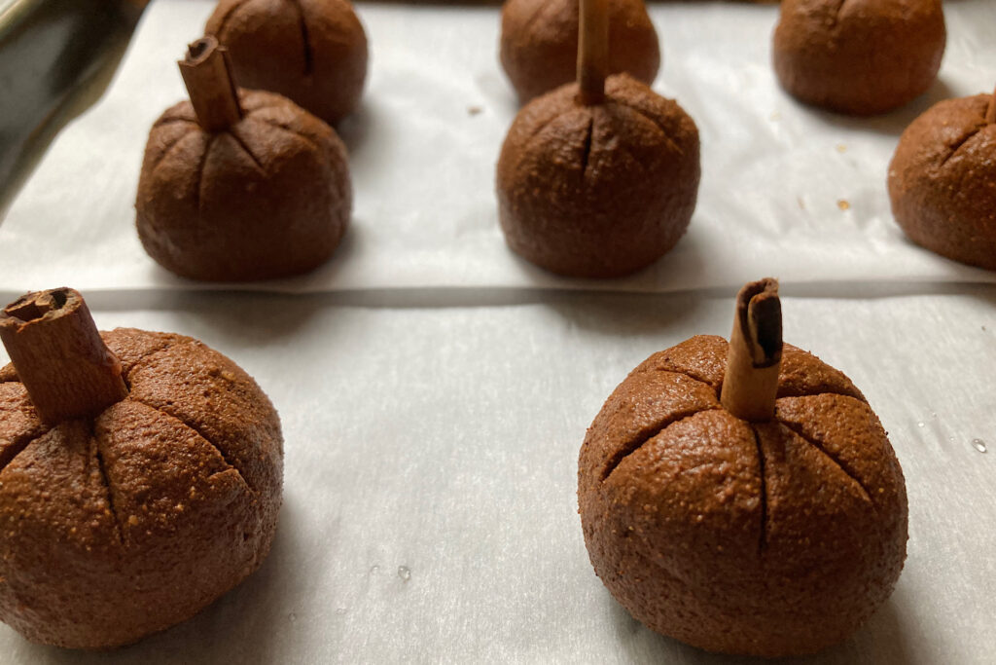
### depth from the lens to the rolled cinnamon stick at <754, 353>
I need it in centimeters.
15.0 cm

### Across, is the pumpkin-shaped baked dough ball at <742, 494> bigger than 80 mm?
No

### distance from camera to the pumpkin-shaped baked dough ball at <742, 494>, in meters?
0.154 m

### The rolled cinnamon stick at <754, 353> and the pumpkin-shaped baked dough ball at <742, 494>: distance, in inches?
0.7 in

